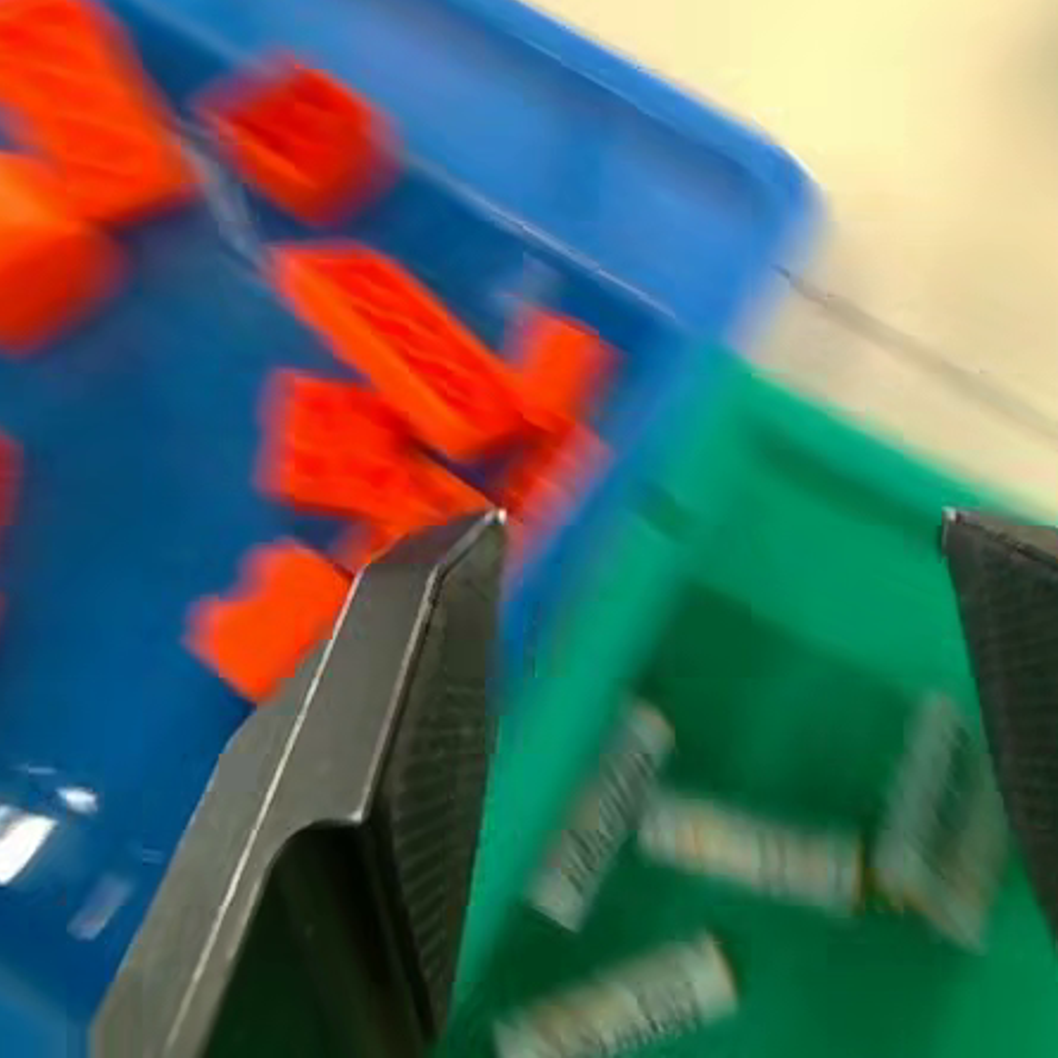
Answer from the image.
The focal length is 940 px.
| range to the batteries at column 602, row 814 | 20.0 centimetres |
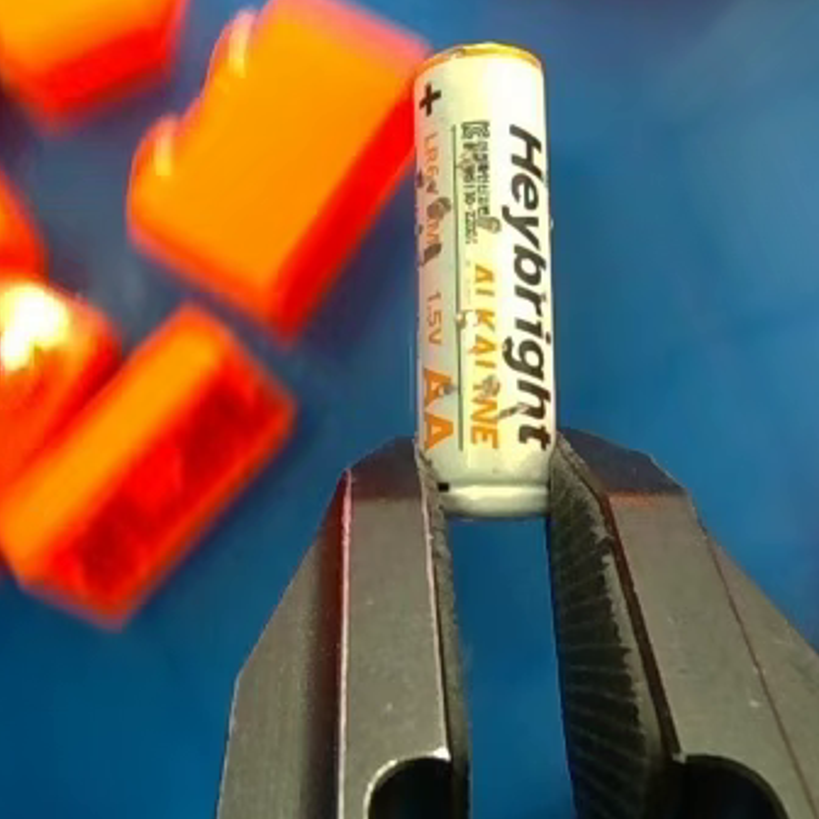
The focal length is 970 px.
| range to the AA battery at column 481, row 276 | 9.9 centimetres |
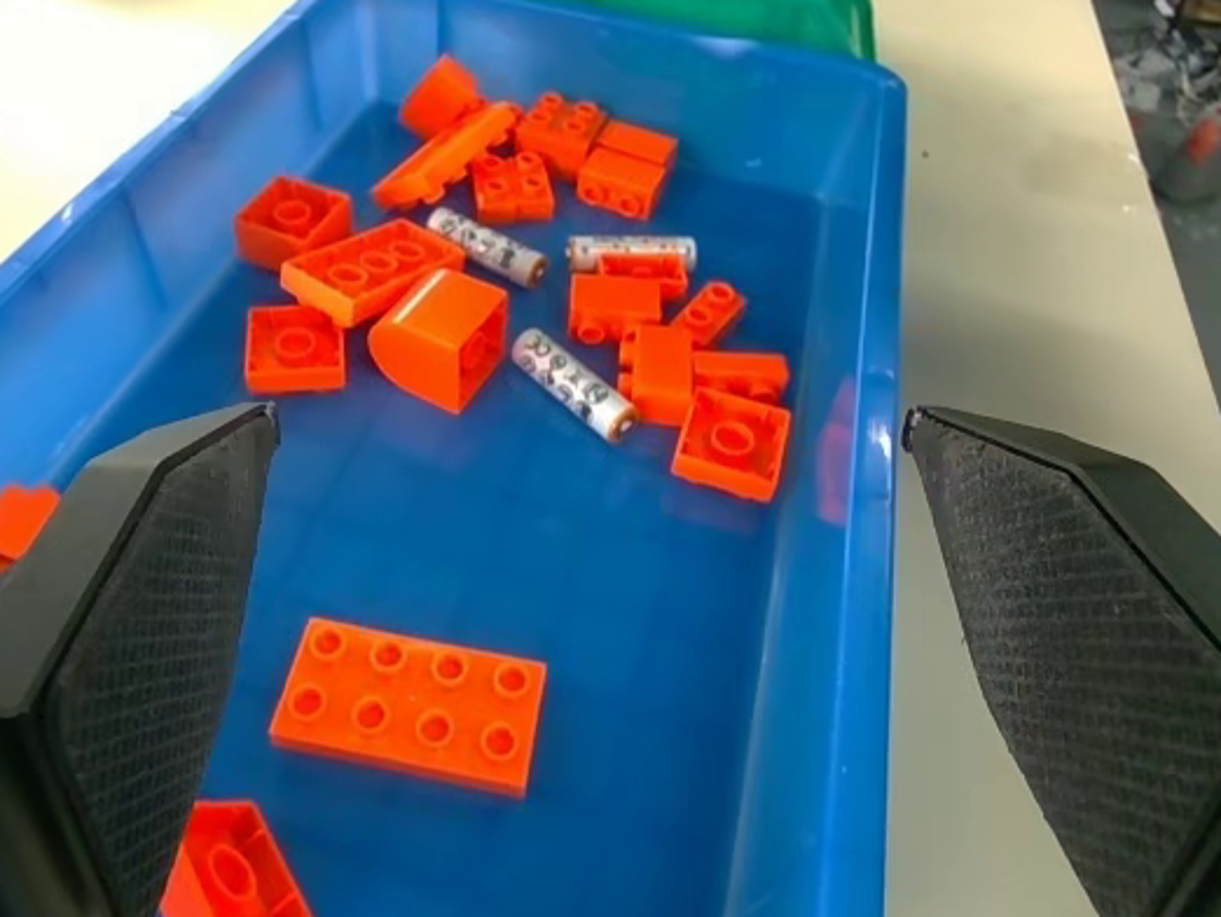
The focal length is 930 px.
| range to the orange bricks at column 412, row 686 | 21.5 centimetres |
